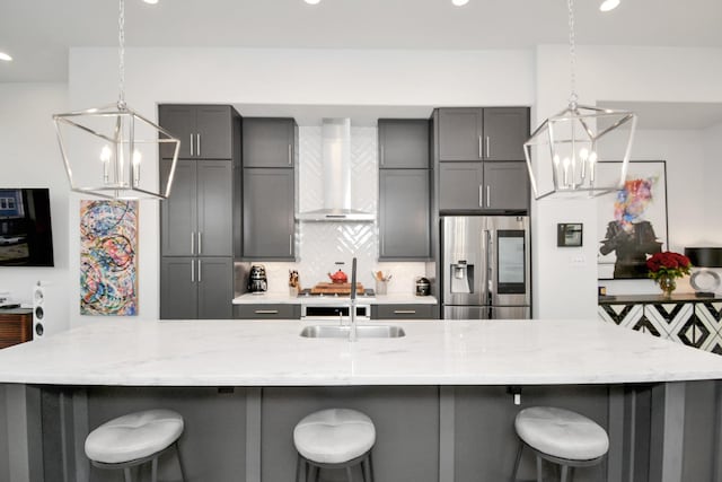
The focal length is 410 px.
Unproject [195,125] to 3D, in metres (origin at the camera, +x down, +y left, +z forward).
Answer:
(-1.06, 1.52, 3.78)

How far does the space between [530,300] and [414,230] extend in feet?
4.16

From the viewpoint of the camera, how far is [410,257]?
4160mm

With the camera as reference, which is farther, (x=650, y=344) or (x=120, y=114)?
(x=650, y=344)

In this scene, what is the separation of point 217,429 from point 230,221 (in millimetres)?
2228

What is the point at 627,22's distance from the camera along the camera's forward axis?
3.28 m

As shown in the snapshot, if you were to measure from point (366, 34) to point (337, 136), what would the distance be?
1009mm

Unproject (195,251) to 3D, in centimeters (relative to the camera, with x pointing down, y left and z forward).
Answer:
(9, 153, 379)

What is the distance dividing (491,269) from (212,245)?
8.43ft

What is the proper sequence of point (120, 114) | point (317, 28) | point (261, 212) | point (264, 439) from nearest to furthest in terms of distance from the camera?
point (120, 114)
point (264, 439)
point (317, 28)
point (261, 212)

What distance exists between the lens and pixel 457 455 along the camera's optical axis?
194 cm

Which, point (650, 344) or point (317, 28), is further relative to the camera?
point (317, 28)

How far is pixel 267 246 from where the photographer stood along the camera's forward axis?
13.6 feet

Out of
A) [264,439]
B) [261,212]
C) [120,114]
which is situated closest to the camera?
[120,114]

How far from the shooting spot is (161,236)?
12.4 ft

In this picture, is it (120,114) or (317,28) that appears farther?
(317,28)

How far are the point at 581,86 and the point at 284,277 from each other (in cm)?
344

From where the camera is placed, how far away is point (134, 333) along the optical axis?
223 centimetres

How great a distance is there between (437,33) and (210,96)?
81.7 inches

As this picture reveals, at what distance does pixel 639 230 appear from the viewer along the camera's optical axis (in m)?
4.55

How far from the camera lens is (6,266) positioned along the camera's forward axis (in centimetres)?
437

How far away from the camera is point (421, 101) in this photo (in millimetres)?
3768

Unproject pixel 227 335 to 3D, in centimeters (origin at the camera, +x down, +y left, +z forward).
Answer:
(50, 71, 218)
